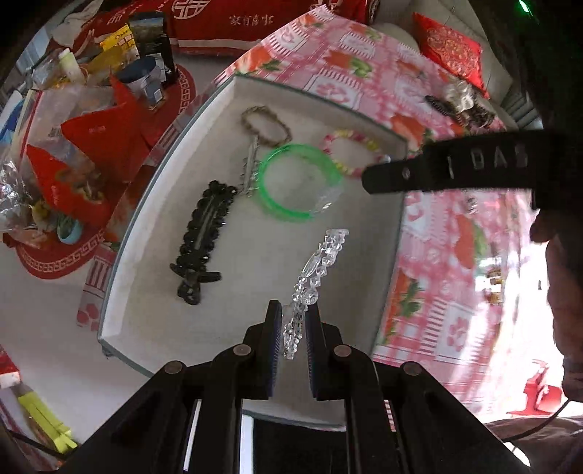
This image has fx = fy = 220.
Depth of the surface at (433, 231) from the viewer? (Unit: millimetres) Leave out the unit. 230
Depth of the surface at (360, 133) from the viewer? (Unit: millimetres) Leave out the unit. 226
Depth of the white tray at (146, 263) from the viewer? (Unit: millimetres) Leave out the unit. 165
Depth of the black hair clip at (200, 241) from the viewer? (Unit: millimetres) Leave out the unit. 172
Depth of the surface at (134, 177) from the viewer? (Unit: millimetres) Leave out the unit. 162
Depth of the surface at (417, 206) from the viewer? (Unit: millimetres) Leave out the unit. 232
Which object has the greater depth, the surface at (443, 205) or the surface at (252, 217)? surface at (443, 205)
